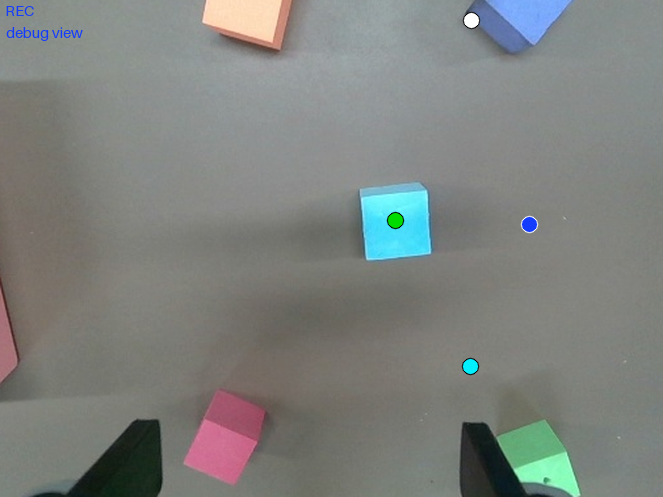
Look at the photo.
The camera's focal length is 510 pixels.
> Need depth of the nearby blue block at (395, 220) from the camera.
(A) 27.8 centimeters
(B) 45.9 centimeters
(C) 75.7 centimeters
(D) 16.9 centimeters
B
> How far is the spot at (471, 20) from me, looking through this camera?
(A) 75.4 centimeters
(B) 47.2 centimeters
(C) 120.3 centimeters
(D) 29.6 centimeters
B
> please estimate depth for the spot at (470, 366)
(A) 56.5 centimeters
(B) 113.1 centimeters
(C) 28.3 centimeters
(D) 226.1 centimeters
A
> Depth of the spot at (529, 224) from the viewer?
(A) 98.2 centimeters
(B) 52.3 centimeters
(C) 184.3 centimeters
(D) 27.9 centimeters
B
